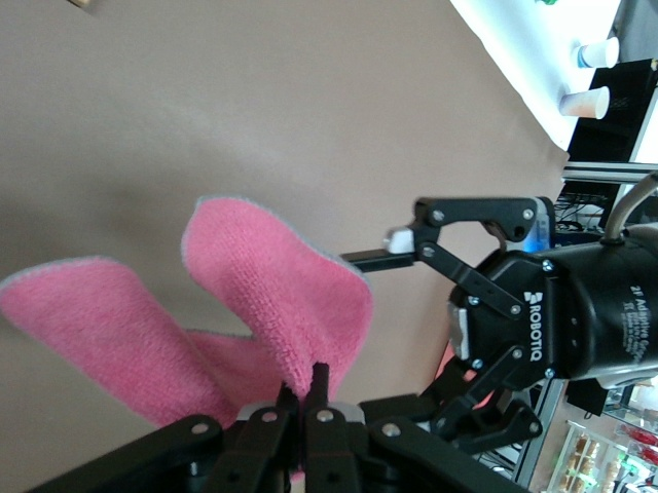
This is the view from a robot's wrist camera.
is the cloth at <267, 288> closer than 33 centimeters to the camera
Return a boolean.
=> True
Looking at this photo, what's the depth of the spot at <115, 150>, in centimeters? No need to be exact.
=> 40 centimeters
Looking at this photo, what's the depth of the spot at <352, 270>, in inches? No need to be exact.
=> 7 inches
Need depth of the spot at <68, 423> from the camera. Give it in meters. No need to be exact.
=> 0.42 meters
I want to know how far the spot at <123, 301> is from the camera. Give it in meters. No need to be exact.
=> 0.16 meters
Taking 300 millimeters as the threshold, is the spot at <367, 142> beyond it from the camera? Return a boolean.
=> True
